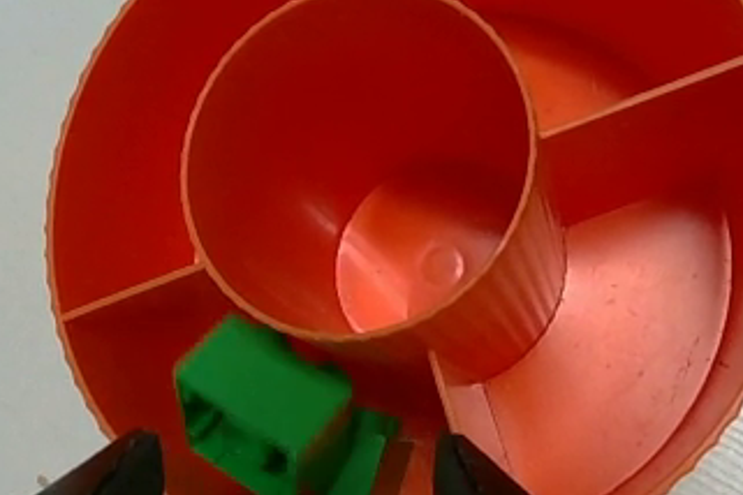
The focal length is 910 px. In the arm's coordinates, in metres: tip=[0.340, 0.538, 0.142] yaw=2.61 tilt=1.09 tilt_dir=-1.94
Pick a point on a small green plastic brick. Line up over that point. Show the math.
Small green plastic brick: at (260, 408)
Where the gripper would land: (374, 472)
Offset right in the image ≈ -0.014 m
Offset up in the image ≈ 0.010 m
Image right, in the arm's axes = (cos(yaw), sin(yaw)) = (cos(2.61), sin(2.61)) = (-0.862, 0.507)
Image up, in the arm's axes = (-sin(yaw), cos(yaw)) = (-0.507, -0.862)
Move = offset right * image right + offset up * image up = -0.014 * (-0.862, 0.507) + 0.010 * (-0.507, -0.862) = (0.007, -0.016) m
Goal = tip + move = (0.340, 0.538) + (0.007, -0.016) = (0.347, 0.522) m
Distance to move = sqrt(0.007^2 + (-0.016)^2) = 0.017 m
Lined up before the move (within 0.02 m)? 0.017 < 0.02, so yes
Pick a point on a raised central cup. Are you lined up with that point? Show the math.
Raised central cup: at (496, 274)
Where the gripper would land: (374, 472)
Offset right in the image ≈ 0.034 m
Offset up in the image ≈ 0.029 m
Image right, in the arm's axes = (cos(yaw), sin(yaw)) = (cos(2.61), sin(2.61)) = (-0.862, 0.507)
Image up, in the arm's axes = (-sin(yaw), cos(yaw)) = (-0.507, -0.862)
Move = offset right * image right + offset up * image up = 0.034 * (-0.862, 0.507) + 0.029 * (-0.507, -0.862) = (-0.044, -0.008) m
Goal = tip + move = (0.340, 0.538) + (-0.044, -0.008) = (0.296, 0.530) m
Distance to move = sqrt((-0.044)^2 + (-0.008)^2) = 0.045 m
Lined up (within 0.02 m)? 0.045 >= 0.02, so no
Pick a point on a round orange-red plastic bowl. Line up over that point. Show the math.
Round orange-red plastic bowl: at (614, 368)
Where the gripper would land: (374, 472)
Offset right in the image ≈ 0.052 m
Offset up in the image ≈ 0.027 m
Image right, in the arm's axes = (cos(yaw), sin(yaw)) = (cos(2.61), sin(2.61)) = (-0.862, 0.507)
Image up, in the arm's axes = (-sin(yaw), cos(yaw)) = (-0.507, -0.862)
Move = offset right * image right + offset up * image up = 0.052 * (-0.862, 0.507) + 0.027 * (-0.507, -0.862) = (-0.059, 0.003) m
Goal = tip + move = (0.340, 0.538) + (-0.059, 0.003) = (0.281, 0.541) m
Distance to move = sqrt((-0.059)^2 + 0.003^2) = 0.059 m
Lined up before the move (within 0.02 m)? 0.059 >= 0.02, so no
